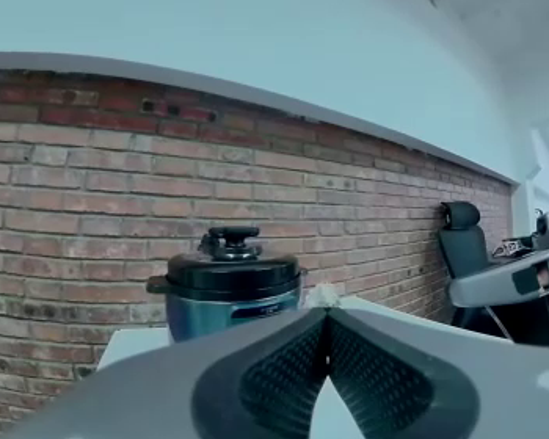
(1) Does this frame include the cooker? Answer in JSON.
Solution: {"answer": true}
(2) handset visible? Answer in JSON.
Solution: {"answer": false}
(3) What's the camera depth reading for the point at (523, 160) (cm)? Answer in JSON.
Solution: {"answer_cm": 165.4}
